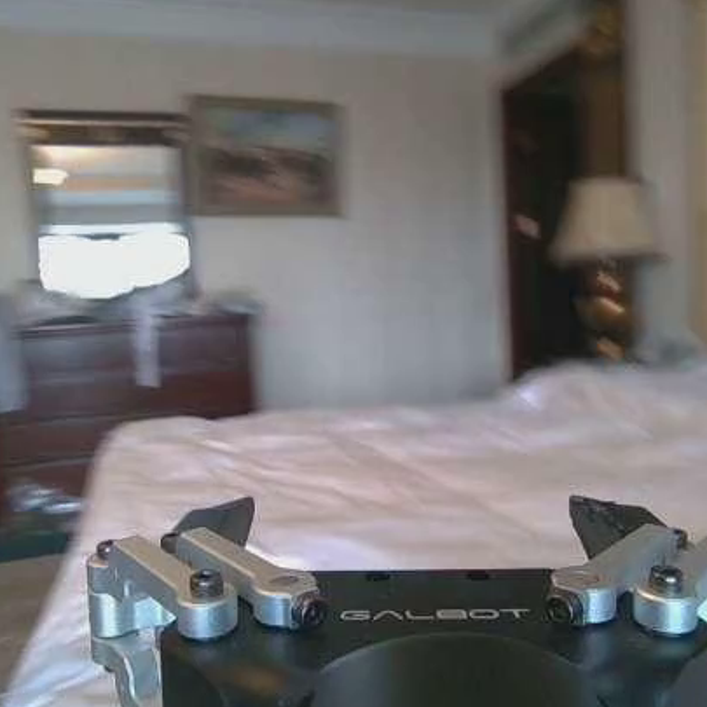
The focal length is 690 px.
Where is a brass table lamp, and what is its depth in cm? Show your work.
Position in the image: (604, 234)
Edge pixels: (585, 323), (620, 179)
Apparent size = sqrt((620 - 585)^2 + (323 - 179)^2) = 148 px
Actual size ≈ 59.6 cm
Depth = focal length * actual size / apparent size = 690 * 59.6 / 148 = 277.9 cm
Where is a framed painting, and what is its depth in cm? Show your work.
Position in the image: (266, 152)
Edge pixels: (194, 156), (337, 156)
Apparent size = 337 - 194 = 143 px
Actual size ≈ 76.5 cm
Depth = focal length * actual size / apparent size = 690 * 76.5 / 143 = 369.1 cm
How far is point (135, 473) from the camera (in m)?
1.21
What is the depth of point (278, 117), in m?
3.68
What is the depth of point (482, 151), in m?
4.08
